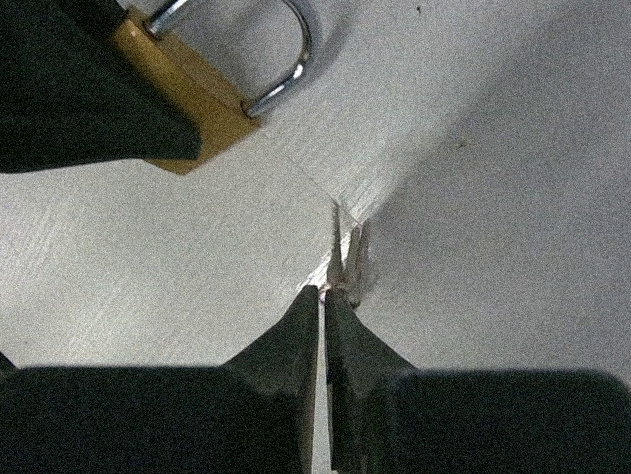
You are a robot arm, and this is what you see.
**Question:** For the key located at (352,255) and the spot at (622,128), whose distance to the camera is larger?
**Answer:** the key located at (352,255)

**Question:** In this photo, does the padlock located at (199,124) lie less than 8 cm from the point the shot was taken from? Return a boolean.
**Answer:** false

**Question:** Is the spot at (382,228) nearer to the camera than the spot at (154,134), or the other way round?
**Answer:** the spot at (154,134)

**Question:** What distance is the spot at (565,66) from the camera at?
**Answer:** about 15.9 cm

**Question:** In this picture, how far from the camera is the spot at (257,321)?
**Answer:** about 22.5 cm

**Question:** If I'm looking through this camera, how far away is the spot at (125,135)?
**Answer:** about 16.4 cm

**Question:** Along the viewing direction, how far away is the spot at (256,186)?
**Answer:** about 20.7 cm

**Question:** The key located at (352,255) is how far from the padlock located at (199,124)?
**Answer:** about 8.8 cm

